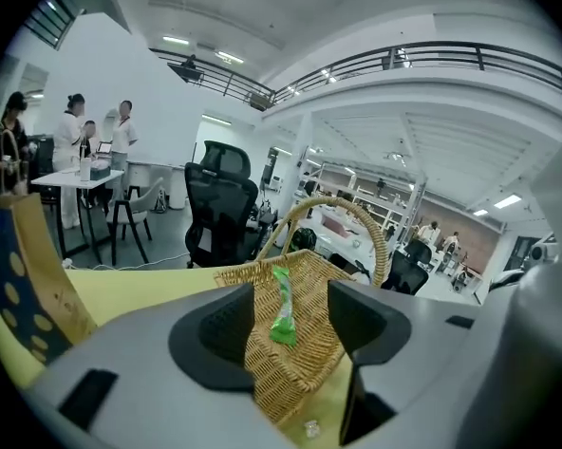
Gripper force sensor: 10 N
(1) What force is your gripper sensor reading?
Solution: 10 N
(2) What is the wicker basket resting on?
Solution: A yellow tabletop
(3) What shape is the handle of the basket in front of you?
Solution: It is a curved arch.
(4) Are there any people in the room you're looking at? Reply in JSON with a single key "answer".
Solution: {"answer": "yes"}
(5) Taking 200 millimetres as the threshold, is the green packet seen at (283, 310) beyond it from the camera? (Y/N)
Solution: N
